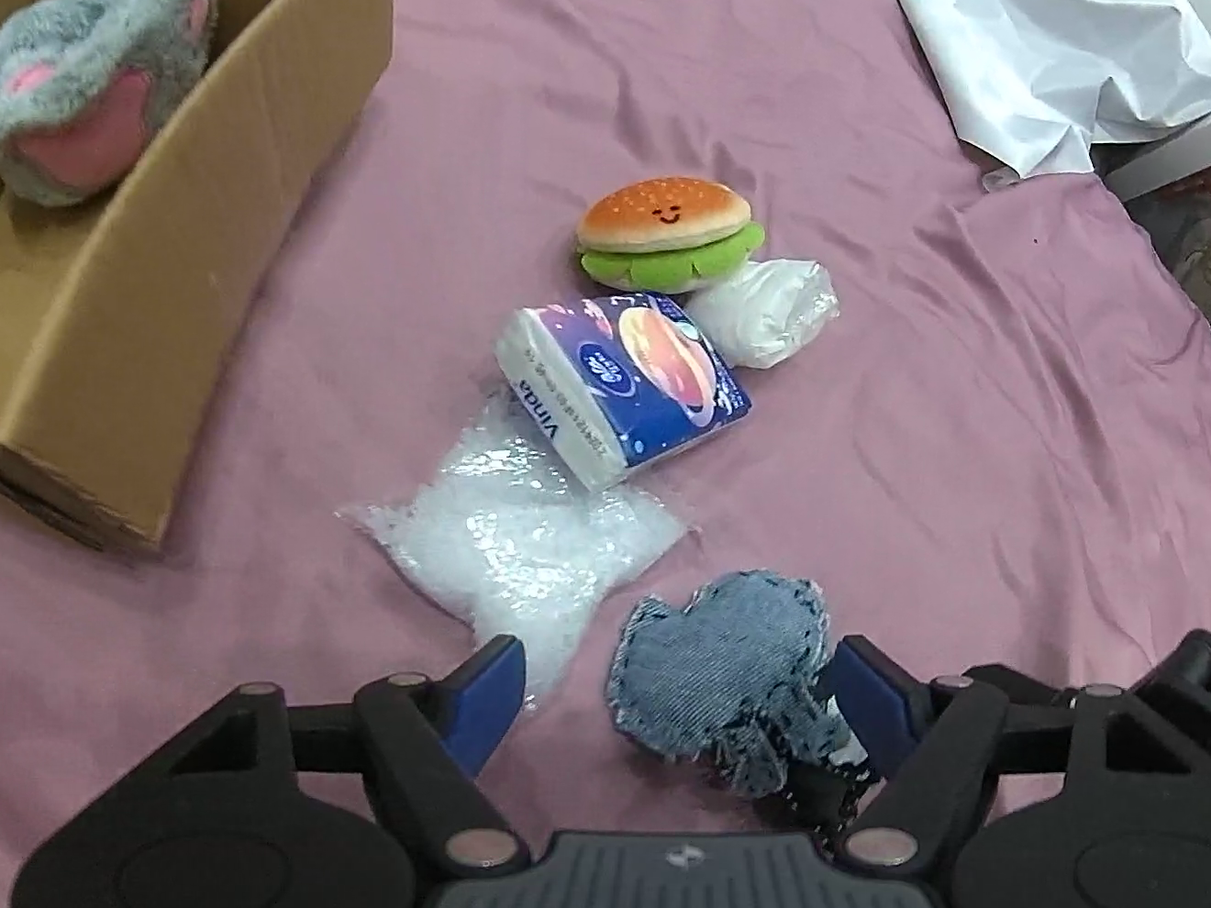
### Which way along the image's horizontal axis does the cardboard box located at x=147, y=271 need to go to meet the tissue pack? Reply with left or right.
right

### Toward the cardboard box located at x=147, y=271: must the white cloth located at x=1059, y=39 shift left or right in the frame?
left

### Is the tissue pack wider than what fits between fingers that open to 3 cm? (yes/no)
yes

### Can you tell me if the burger plush is right or left of the white cloth located at x=1059, y=39 in this shot?
left

### The white cloth located at x=1059, y=39 stays where it is. Does the tissue pack need to move up or down in the image to get there?
up

### Which direction in the image, down or up, should the white cloth located at x=1059, y=39 be moved toward the cardboard box located at x=147, y=271?
down

### Can you tell whether the burger plush is farther from the camera or closer to it than the white cloth located at x=1059, y=39?
closer

